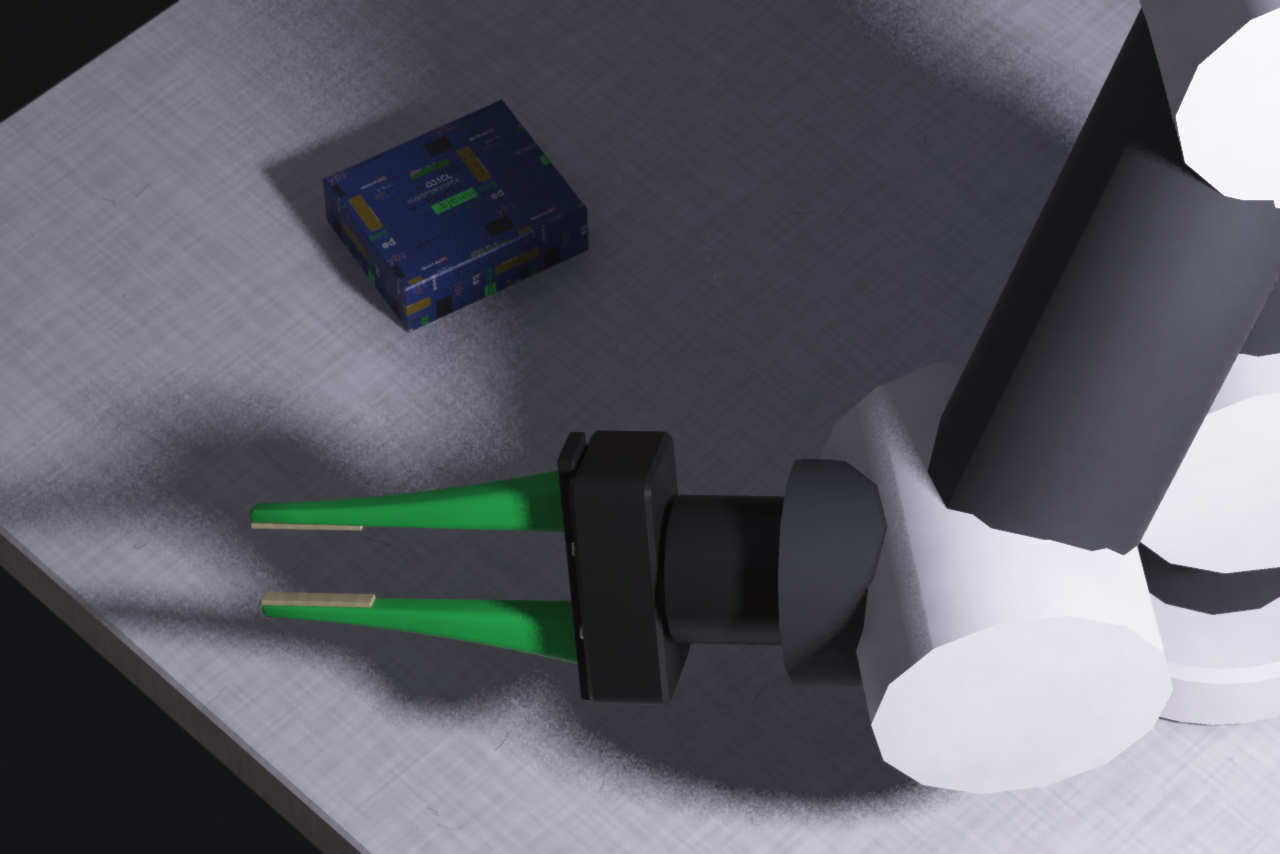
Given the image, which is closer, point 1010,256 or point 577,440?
point 577,440

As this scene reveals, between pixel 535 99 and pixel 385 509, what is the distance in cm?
33.2

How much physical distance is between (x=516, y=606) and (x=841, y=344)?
244mm

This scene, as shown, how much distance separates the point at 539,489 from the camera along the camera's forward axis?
161.2 centimetres

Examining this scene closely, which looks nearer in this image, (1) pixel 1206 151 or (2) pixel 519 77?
(1) pixel 1206 151

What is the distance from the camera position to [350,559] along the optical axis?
1763 millimetres

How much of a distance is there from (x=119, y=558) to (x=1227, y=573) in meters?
0.432

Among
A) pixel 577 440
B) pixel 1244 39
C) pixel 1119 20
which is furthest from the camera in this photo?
pixel 1119 20

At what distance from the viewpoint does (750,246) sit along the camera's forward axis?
1859 millimetres

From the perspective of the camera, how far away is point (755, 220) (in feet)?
6.128

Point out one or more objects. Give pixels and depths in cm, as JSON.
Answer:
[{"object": "box", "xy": [456, 215], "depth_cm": 183.5}]

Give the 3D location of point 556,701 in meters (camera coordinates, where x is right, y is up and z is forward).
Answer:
(-0.032, -0.105, 1.720)

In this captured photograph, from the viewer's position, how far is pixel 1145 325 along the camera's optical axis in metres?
1.503

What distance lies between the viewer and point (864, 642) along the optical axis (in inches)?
61.84

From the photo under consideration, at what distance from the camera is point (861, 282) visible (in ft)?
6.058

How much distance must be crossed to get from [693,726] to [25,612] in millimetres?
1020

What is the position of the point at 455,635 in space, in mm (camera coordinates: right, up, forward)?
(-67, -76, 1646)

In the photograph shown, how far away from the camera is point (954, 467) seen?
5.105 feet
